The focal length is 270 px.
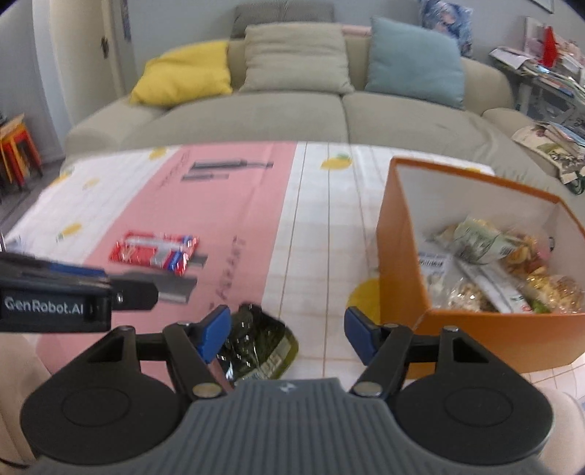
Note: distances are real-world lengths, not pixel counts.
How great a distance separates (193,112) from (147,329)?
2.633ft

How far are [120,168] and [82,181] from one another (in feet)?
0.401

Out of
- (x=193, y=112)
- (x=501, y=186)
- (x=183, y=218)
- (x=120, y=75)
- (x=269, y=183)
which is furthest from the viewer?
(x=120, y=75)

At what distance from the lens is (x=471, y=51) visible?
0.911m

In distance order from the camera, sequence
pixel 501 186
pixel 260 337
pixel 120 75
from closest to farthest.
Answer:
1. pixel 260 337
2. pixel 501 186
3. pixel 120 75

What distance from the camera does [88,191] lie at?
50.1cm

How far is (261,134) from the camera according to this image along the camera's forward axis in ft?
2.131

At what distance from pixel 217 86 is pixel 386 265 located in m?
1.002

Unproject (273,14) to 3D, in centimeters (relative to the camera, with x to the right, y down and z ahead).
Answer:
(-7.5, -109.9, 94.9)

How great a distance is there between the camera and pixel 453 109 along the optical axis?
0.861m

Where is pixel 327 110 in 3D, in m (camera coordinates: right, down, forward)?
(0.116, -0.424, 0.774)

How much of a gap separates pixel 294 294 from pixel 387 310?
0.340 feet

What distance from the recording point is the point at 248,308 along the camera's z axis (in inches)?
10.41

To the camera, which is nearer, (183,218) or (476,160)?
(183,218)

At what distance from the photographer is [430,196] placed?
1.015ft

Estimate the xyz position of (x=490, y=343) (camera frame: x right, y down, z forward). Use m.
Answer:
(0.153, 0.073, 0.157)

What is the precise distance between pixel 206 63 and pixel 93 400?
1271 mm

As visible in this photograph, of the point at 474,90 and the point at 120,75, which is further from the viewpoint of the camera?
the point at 120,75

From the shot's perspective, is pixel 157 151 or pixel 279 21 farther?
pixel 279 21

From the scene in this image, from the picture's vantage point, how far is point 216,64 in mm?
972

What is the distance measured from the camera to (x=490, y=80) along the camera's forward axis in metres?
0.898

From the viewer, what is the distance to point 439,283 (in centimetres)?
26.5

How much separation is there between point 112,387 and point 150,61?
57.83 inches
